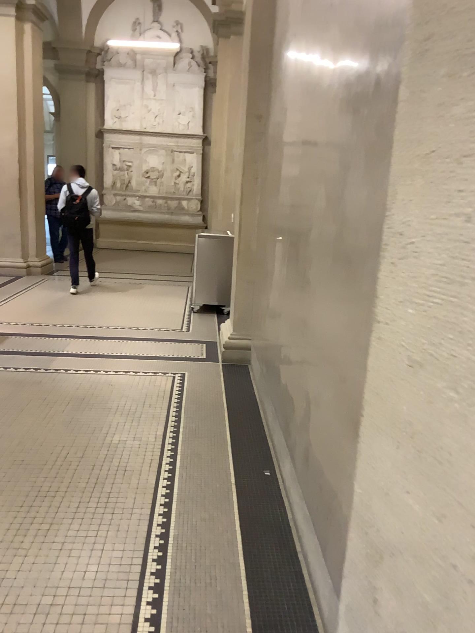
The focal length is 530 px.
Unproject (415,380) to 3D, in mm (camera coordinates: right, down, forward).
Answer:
(260, 97, 771)

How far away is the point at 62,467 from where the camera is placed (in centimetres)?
284

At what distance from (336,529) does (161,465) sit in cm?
142

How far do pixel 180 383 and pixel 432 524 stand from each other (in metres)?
3.58

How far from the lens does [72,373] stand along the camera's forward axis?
4.28 m

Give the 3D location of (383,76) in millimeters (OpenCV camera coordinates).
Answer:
(407, -669, 1477)

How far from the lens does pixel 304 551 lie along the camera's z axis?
2229mm

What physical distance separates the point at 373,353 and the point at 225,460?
227 centimetres

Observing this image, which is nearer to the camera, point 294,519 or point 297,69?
point 294,519

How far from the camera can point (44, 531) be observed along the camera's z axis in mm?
2311

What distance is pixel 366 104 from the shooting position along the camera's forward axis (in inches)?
64.6

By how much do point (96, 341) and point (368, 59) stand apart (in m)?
3.70

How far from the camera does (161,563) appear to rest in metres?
2.16

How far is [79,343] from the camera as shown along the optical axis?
472 centimetres

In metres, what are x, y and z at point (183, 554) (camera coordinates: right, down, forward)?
(-0.23, 1.01, 2.22)

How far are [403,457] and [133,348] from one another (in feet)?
13.5

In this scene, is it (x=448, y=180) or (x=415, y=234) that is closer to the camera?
(x=448, y=180)

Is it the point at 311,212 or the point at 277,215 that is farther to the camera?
the point at 277,215

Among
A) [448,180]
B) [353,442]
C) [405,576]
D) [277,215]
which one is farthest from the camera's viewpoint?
[277,215]

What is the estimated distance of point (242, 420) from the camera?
3609mm

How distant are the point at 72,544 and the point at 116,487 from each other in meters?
0.46

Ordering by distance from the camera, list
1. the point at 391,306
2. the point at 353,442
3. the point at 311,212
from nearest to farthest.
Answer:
the point at 391,306 < the point at 353,442 < the point at 311,212

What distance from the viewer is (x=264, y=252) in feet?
13.7
